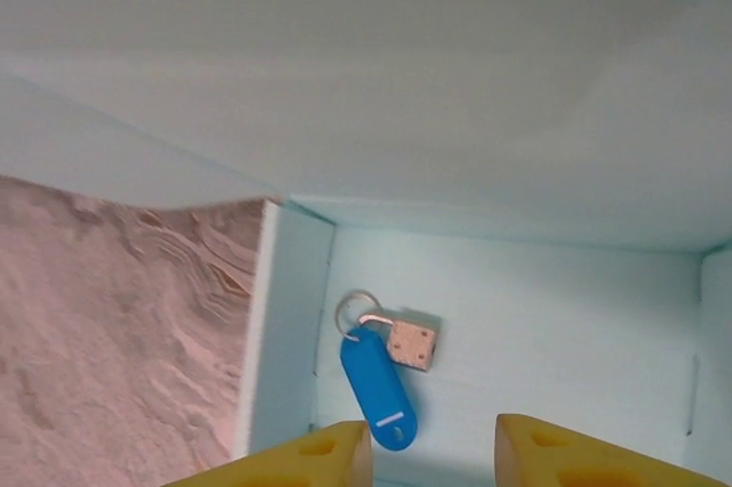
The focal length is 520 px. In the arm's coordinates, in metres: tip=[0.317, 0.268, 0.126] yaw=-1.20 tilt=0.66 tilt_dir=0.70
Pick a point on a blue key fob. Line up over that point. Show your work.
Blue key fob: at (379, 393)
Going straight down, the gripper lands at: (502, 388)
Offset right in the picture ≈ -0.044 m
Offset up in the picture ≈ -0.001 m
Picture right, in the arm's axes = (cos(yaw), sin(yaw)) = (cos(-1.20), sin(-1.20)) = (0.362, -0.932)
Picture up, in the arm's axes = (-sin(yaw), cos(yaw)) = (0.932, 0.362)
Move = offset right × picture right + offset up × picture up = -0.044 × (0.362, -0.932) + (-0.001) × (0.932, 0.362) = (-0.017, 0.041) m
New position = tip + move = (0.317, 0.268) + (-0.017, 0.041) = (0.300, 0.309) m
Length of the move = √((-0.017)² + 0.041²) = 0.044 m
Lined up already (within 0.02 m)? 0.044 ≥ 0.02, so no
